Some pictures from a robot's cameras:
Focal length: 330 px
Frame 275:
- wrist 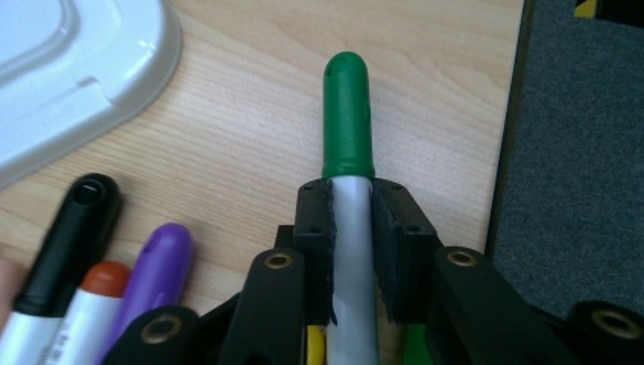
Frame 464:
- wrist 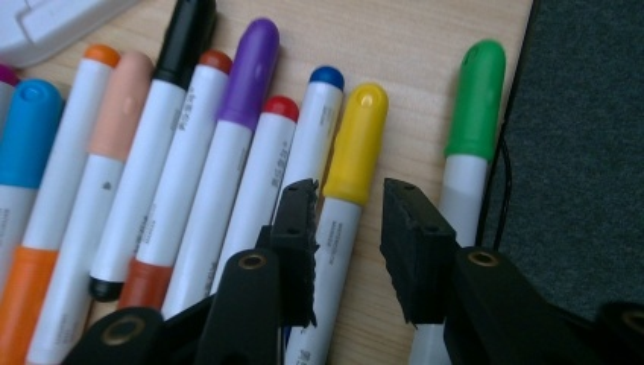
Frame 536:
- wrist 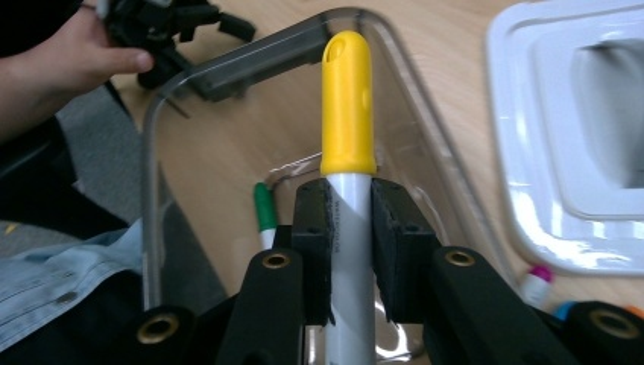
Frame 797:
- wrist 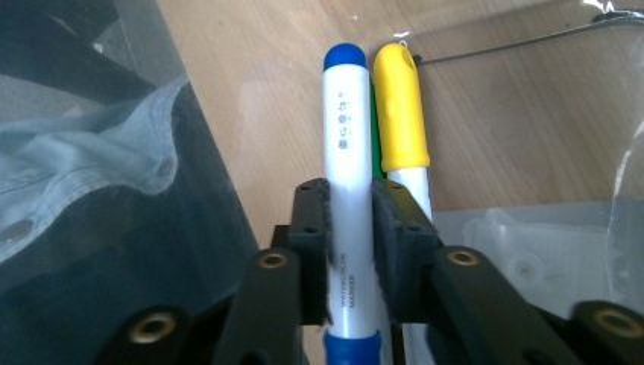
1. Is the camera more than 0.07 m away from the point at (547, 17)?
yes
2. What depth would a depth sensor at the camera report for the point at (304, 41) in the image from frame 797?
about 0.158 m
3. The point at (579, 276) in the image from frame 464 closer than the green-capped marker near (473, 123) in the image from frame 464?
no
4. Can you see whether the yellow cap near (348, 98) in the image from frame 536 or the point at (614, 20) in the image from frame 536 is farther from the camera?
the point at (614, 20) in the image from frame 536
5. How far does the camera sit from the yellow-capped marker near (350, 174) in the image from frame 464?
about 0.123 m
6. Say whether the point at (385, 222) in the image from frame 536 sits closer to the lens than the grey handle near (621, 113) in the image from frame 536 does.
yes
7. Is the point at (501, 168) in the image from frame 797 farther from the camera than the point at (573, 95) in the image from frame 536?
no
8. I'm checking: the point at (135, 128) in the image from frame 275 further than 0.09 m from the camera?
yes
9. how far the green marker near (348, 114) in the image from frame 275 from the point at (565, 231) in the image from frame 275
about 0.869 m
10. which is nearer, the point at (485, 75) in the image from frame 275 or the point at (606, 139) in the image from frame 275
the point at (485, 75) in the image from frame 275
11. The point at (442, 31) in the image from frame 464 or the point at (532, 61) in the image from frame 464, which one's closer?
the point at (442, 31) in the image from frame 464
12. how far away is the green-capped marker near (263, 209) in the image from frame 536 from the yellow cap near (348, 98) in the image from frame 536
about 0.205 m
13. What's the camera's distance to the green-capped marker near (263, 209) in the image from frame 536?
about 0.295 m
